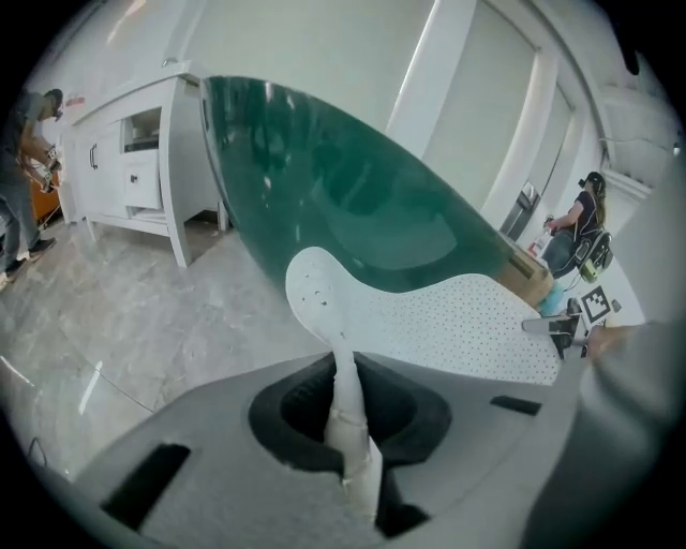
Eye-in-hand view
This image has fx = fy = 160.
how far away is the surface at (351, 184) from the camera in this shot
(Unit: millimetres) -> 247 millimetres
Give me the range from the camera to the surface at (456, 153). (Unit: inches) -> 34.0 inches
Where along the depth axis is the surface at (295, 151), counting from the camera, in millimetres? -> 202 millimetres
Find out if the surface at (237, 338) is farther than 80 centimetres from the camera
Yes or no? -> no
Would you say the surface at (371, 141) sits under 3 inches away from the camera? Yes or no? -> no
